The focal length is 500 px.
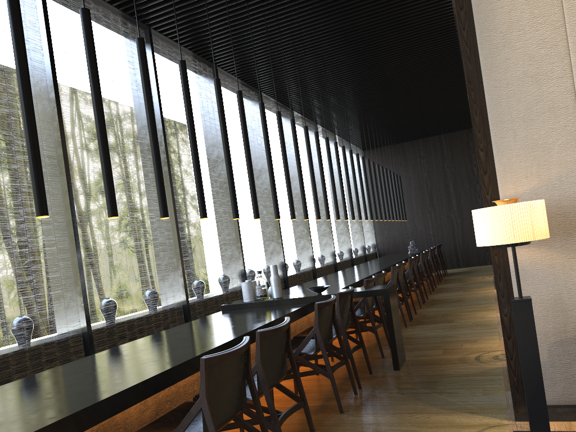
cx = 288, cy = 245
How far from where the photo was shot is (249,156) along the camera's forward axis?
4831 mm

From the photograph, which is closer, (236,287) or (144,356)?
(144,356)

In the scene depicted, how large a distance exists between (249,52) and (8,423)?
5787mm

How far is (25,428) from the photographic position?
76.1 inches

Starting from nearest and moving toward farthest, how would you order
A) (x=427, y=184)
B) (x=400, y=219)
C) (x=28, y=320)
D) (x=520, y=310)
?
1. (x=520, y=310)
2. (x=28, y=320)
3. (x=400, y=219)
4. (x=427, y=184)

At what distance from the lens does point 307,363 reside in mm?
3709

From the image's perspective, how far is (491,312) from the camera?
683 centimetres

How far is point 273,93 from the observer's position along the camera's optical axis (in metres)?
8.53

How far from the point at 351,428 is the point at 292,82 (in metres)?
6.21

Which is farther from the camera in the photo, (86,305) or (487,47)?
(86,305)

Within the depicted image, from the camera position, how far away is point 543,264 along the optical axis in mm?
2988

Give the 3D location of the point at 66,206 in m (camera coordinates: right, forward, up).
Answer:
(-1.88, 4.21, 0.33)

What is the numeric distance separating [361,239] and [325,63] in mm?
7029

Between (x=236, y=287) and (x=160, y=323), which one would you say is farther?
(x=236, y=287)

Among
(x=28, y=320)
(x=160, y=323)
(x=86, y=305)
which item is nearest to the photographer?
(x=28, y=320)

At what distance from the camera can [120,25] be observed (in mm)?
5239

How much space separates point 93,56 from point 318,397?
300 centimetres

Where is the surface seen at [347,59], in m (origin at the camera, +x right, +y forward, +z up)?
(0.89, 7.49, 2.79)

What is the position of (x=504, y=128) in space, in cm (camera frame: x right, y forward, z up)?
(132, 304, 71)

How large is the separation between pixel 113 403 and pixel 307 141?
4.95 meters

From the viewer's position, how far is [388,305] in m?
4.59

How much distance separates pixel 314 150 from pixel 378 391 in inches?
311

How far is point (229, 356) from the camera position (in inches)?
91.0
